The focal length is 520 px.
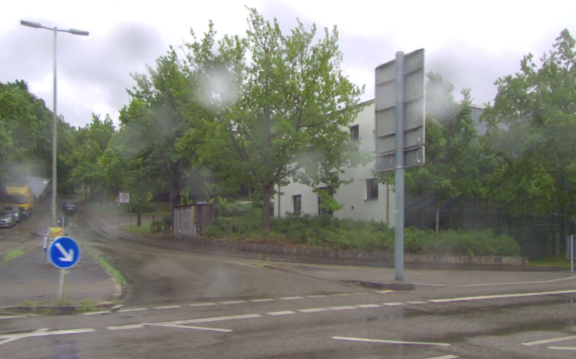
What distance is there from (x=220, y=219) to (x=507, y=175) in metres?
19.9

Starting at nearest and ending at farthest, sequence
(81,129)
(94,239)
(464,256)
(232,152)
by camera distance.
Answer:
(94,239), (464,256), (232,152), (81,129)

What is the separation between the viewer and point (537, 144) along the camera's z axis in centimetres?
3221

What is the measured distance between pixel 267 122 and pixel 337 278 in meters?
17.1

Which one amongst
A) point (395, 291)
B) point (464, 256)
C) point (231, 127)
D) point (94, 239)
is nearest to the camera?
point (94, 239)

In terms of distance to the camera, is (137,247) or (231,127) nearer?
(137,247)

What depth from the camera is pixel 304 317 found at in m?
8.54

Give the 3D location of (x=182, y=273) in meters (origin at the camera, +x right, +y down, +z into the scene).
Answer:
(-3.29, 2.79, 15.64)

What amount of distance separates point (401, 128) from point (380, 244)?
1470 centimetres

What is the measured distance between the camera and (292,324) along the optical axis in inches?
299

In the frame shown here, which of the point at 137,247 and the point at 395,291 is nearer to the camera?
the point at 137,247

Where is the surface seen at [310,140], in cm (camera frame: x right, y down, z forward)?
(139, -240, 3416)

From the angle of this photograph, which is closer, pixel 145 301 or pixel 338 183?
pixel 145 301

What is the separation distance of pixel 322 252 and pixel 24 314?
1984 centimetres

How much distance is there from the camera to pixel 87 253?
9.61 metres

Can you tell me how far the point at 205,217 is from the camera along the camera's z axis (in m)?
35.2

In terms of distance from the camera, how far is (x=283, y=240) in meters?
29.4

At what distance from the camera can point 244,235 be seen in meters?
30.8

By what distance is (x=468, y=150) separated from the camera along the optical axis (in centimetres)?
2949

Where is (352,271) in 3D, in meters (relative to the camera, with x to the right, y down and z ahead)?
(1.99, 2.77, 16.22)

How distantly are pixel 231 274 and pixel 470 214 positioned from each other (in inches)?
1025

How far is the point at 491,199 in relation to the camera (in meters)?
34.7

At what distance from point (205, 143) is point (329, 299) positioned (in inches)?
794
